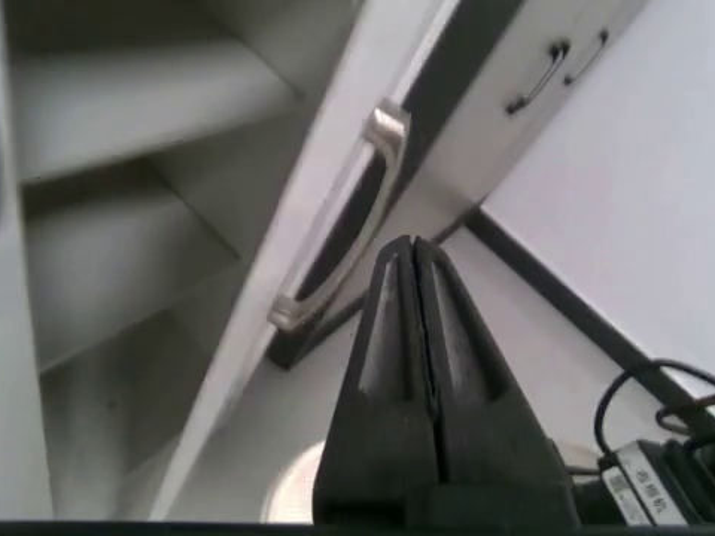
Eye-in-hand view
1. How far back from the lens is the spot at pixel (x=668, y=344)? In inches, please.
40.3 in.
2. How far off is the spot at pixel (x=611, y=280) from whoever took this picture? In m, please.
1.061 m.
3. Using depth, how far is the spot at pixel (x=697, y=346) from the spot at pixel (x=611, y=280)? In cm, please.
22.2 cm.
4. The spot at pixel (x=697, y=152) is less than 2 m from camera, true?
Yes.
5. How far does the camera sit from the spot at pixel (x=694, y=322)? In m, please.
0.997 m.
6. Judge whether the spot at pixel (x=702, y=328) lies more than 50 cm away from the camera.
Yes.
